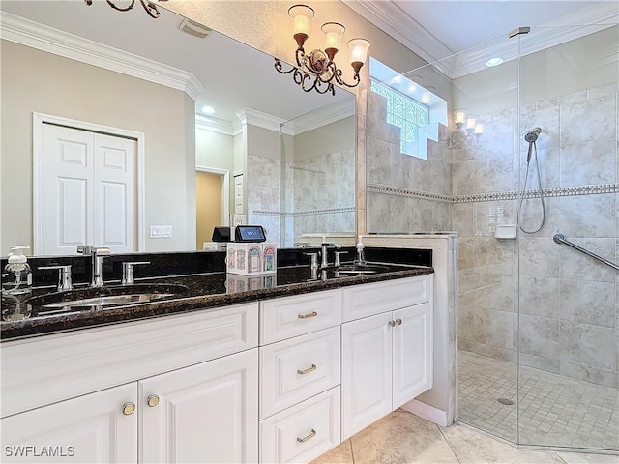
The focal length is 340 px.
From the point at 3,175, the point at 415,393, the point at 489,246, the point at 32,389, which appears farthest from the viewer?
the point at 489,246

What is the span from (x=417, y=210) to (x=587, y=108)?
4.38ft

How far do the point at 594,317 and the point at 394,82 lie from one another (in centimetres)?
218

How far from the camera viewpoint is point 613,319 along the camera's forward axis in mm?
2254

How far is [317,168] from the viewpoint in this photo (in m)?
2.16

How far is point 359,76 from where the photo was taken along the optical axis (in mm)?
2352

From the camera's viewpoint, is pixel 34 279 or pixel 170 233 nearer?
pixel 34 279

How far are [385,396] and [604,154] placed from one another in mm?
2226

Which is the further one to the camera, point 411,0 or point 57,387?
point 411,0

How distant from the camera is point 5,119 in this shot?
3.62ft

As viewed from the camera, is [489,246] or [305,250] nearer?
[305,250]

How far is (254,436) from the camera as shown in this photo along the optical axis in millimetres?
1098

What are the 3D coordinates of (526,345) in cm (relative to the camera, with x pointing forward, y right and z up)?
(256, 164, -86)

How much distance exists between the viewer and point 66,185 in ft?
3.95

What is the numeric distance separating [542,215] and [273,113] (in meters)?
2.12

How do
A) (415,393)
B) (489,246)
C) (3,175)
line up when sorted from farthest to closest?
(489,246)
(415,393)
(3,175)

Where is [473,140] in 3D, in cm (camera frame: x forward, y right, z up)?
(288, 139, 78)

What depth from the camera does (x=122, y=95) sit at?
4.37ft

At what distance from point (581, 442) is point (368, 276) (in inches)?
54.8

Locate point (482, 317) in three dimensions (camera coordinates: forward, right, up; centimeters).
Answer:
(256, 131, -65)

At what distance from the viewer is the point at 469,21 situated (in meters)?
2.53

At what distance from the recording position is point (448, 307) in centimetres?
187

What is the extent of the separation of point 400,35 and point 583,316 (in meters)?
2.45
